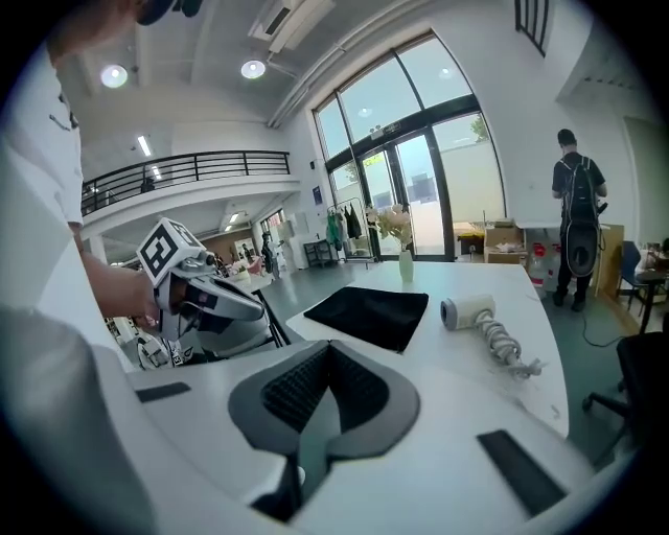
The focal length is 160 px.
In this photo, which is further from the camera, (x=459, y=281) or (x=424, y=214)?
(x=424, y=214)

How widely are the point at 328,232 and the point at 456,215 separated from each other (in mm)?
2761

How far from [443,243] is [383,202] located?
1.49 m

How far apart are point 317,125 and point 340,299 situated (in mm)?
4941

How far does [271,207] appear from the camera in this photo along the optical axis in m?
5.83

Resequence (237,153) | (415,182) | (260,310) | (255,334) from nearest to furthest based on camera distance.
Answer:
1. (260,310)
2. (255,334)
3. (415,182)
4. (237,153)

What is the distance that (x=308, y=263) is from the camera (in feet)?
15.48

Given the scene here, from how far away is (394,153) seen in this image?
2.60 m

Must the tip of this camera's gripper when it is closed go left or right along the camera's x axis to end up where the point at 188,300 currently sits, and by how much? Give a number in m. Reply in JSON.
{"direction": "left", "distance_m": 0.185}

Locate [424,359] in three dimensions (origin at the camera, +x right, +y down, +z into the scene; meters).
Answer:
(0.182, 0.191, 0.252)

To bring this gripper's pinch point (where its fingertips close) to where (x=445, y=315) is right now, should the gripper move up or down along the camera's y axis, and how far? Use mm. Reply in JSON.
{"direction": "down", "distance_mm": 73}

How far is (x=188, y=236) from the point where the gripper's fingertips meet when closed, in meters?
0.25

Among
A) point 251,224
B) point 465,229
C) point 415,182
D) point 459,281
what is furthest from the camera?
point 251,224

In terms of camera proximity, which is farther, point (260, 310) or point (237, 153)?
point (237, 153)

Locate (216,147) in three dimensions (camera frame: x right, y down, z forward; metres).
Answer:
(-2.948, -2.948, 2.991)

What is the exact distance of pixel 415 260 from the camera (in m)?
3.03

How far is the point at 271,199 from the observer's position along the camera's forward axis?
5.46m

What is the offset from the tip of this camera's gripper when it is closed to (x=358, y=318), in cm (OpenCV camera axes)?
(8.1, 10.3, 31.6)

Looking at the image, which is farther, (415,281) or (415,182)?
(415,182)

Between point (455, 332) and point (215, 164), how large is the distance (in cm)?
497.9

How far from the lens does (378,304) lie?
1.500ft

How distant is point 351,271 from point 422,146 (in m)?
2.86

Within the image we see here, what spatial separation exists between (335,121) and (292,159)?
5.717ft

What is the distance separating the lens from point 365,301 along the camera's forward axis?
495 mm

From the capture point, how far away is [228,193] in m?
3.19

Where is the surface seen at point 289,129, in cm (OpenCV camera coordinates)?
(-132.1, -415.6, 397.2)

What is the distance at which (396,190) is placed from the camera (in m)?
2.85
